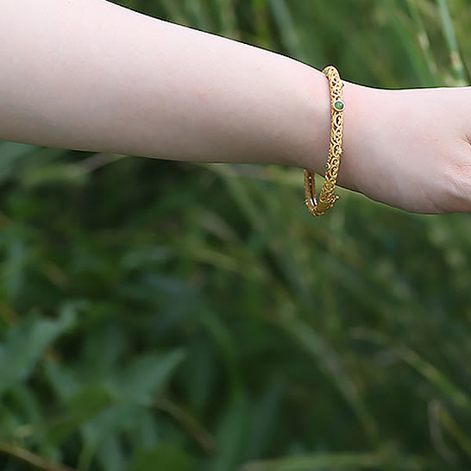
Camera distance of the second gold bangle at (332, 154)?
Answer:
around 61 cm
